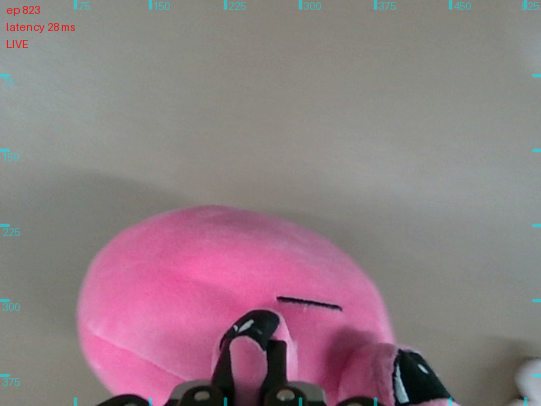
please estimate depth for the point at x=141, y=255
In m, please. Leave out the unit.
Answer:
0.207
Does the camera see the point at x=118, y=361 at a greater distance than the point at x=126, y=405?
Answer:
yes
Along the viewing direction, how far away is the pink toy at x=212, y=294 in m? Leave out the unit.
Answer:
0.190
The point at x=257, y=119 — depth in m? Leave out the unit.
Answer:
0.401
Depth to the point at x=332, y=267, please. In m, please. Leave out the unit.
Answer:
0.208
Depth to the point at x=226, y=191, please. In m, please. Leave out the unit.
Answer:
0.405
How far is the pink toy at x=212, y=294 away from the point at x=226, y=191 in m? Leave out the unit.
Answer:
0.222
